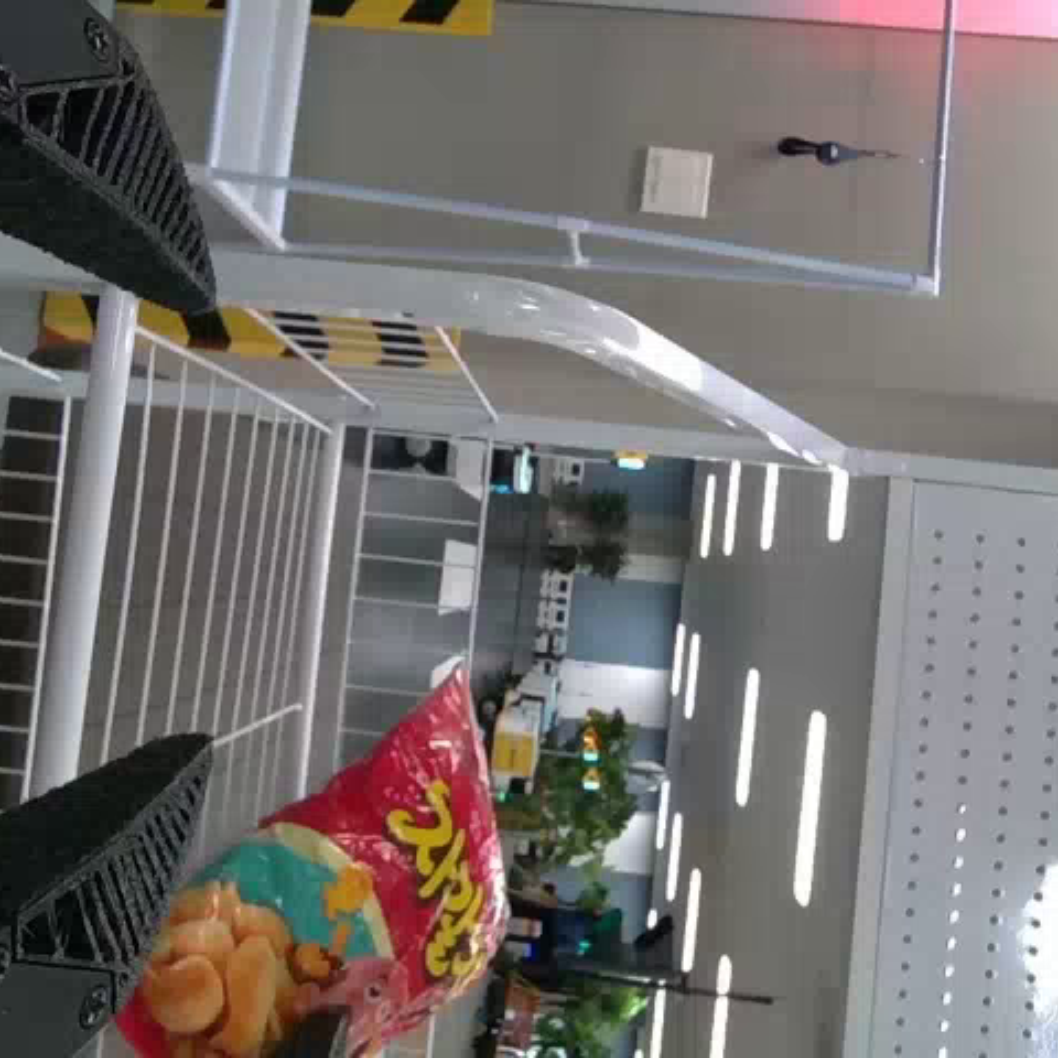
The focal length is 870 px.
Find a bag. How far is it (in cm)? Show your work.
Location: (404, 851)
Edge pixels: (267, 818), (425, 1019)
Span in pixels = sqrt((425 - 267)^2 + (1019 - 818)^2) = 256 px
Physical span: about 12.8 cm
Depth = focal length * physical span / span in pixels = 870 * 12.8 / 256 = 43.5 cm
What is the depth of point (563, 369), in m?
1.590
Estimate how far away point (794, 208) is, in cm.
155.7
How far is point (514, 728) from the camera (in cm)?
821.2
